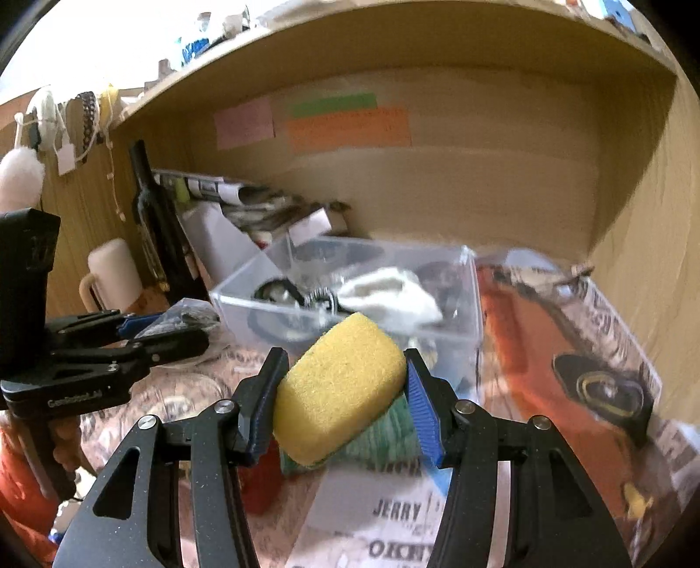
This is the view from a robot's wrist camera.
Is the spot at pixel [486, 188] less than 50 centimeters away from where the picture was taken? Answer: Yes
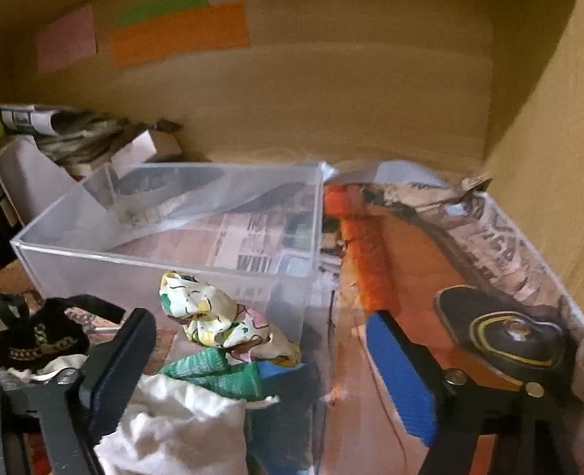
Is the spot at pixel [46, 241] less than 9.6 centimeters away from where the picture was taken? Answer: No
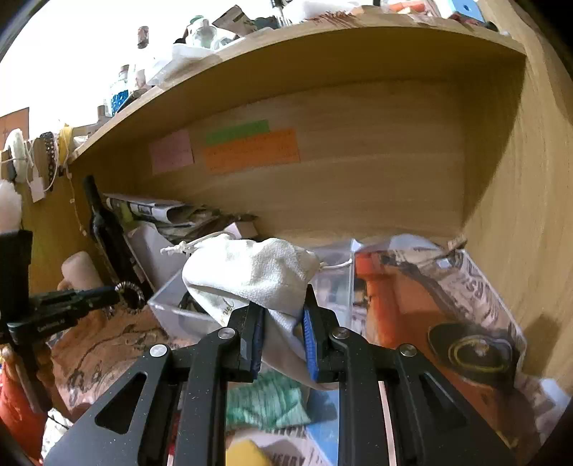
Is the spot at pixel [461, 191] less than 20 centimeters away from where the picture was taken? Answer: No
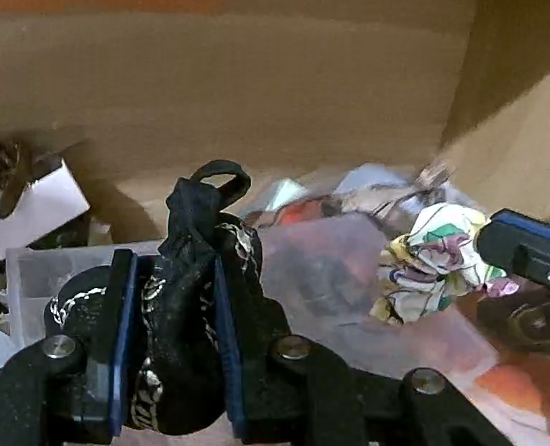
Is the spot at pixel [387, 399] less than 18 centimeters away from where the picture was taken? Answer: Yes
